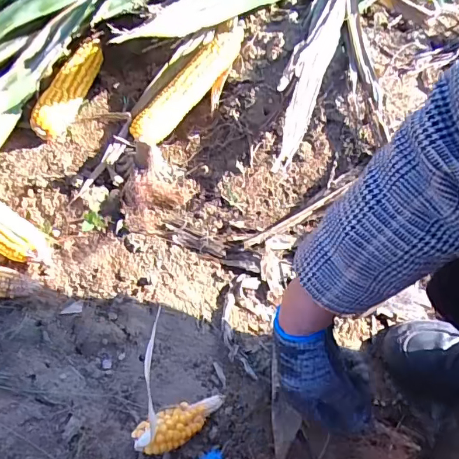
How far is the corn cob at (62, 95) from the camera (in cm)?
71.5
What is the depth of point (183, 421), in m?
0.45
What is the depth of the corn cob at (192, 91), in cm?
70.1
